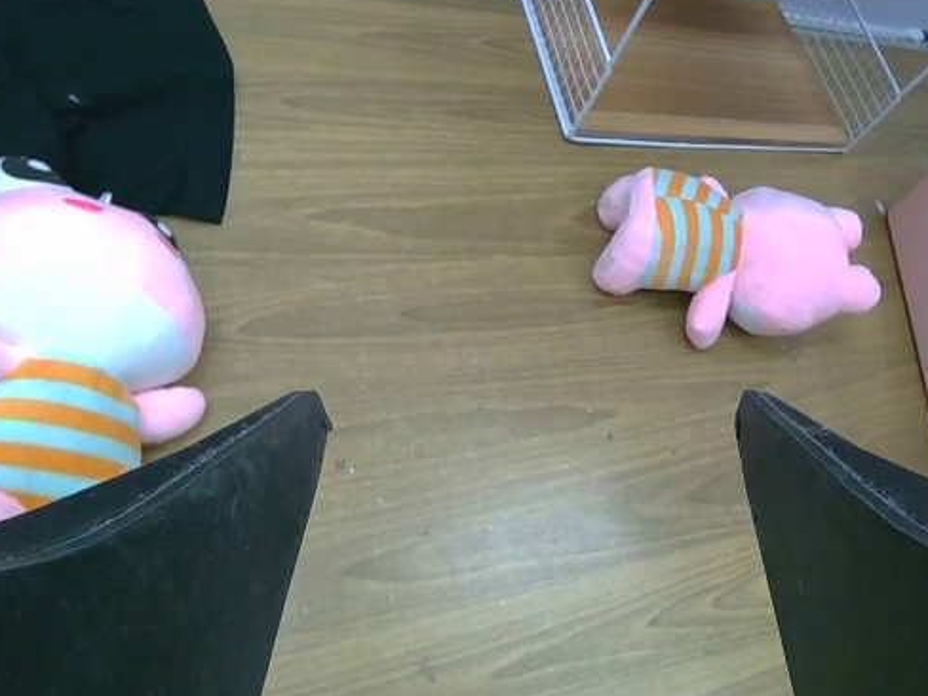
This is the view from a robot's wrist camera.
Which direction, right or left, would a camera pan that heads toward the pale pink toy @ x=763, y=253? Right.
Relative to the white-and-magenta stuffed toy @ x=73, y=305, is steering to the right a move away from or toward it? Away from.
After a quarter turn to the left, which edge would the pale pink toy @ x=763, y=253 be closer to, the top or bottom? Top.
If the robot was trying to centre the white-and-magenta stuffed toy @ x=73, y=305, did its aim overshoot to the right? Yes.
